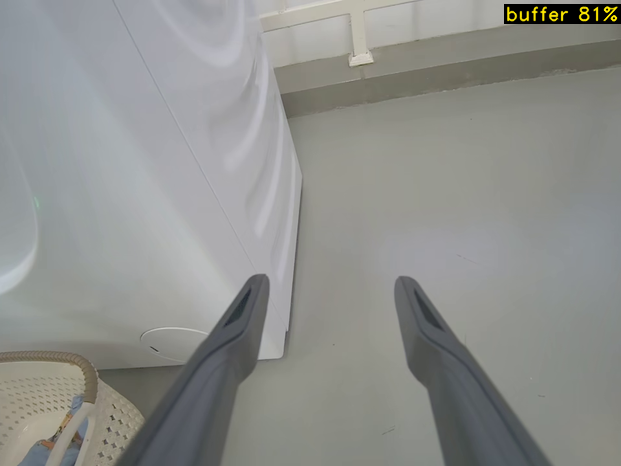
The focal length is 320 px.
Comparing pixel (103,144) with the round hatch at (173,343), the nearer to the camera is pixel (103,144).
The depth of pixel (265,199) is 0.416 m.
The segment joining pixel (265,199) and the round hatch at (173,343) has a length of 0.204 m.
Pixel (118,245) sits 0.248 m from the camera.
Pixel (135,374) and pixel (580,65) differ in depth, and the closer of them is pixel (135,374).
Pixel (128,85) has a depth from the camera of 0.184 m.
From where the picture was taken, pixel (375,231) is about 0.545 m away.
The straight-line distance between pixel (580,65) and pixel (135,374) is 1.164 m.
